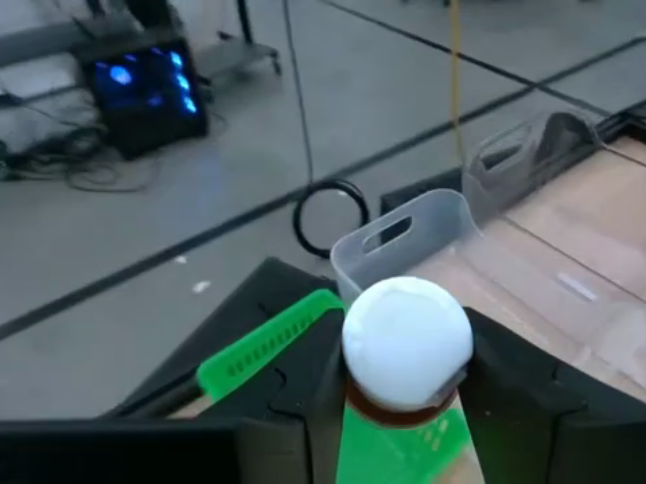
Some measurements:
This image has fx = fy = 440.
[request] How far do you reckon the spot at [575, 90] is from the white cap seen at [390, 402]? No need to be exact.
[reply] 111 in.
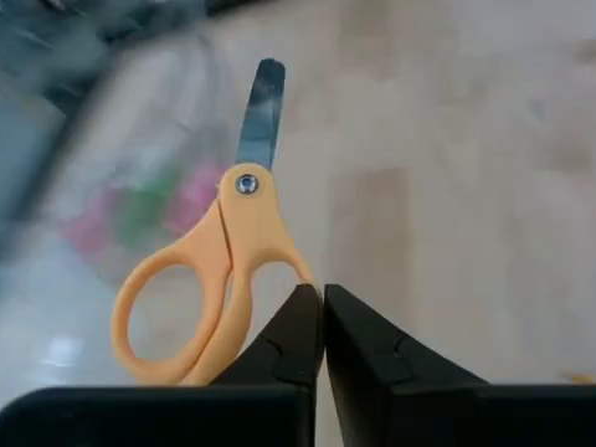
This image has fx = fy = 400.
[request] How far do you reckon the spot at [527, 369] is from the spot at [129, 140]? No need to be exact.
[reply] 15 in.
